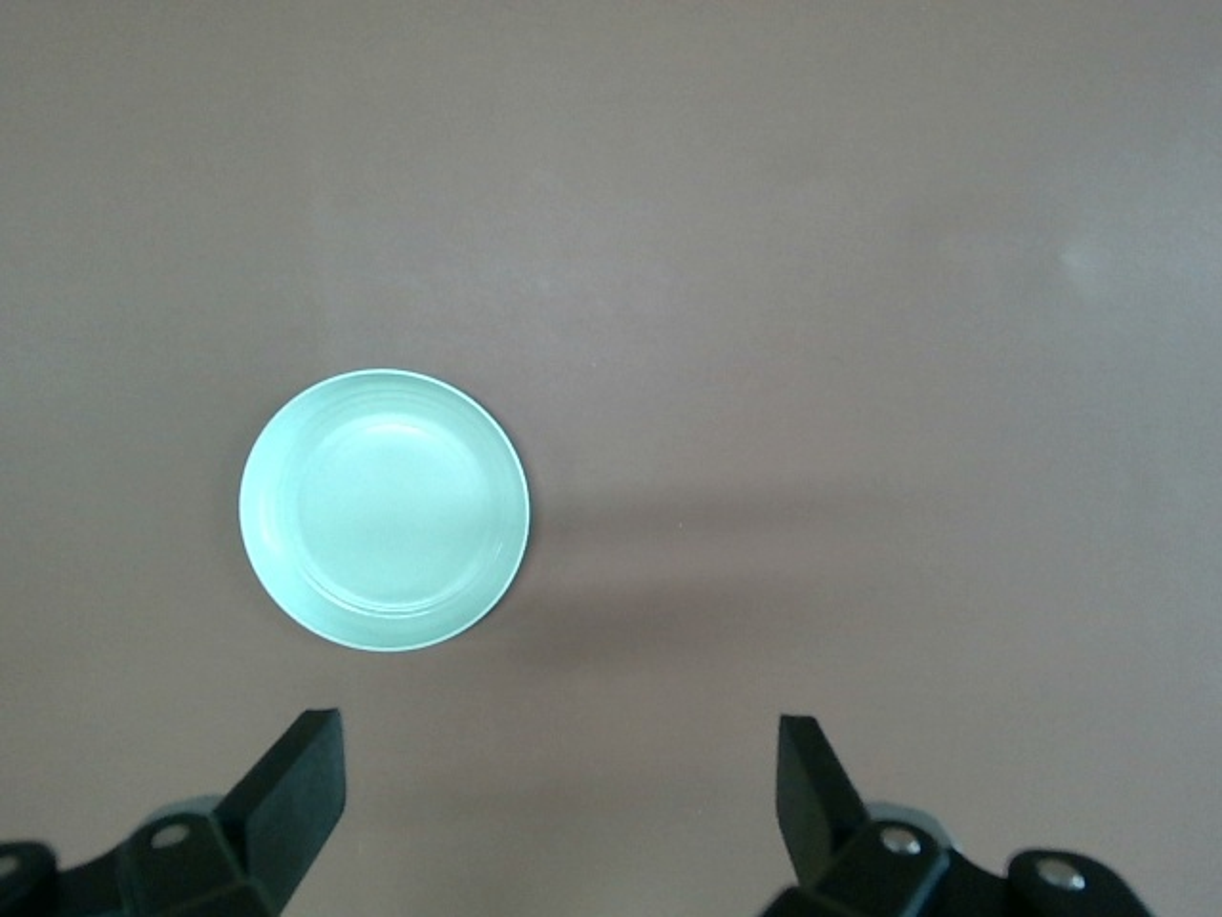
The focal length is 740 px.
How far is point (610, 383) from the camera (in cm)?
53.6
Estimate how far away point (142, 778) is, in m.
0.544
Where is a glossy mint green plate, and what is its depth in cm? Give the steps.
Position in the image: (384, 511)
Edge pixels: (239, 510), (527, 510)
Span in pixels = 527 − 239 = 288 px
Physical span ≈ 19.7 cm
Depth = focal length × physical span ÷ span in pixels = 740 × 19.7 ÷ 288 = 50.6 cm
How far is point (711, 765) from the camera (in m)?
0.563
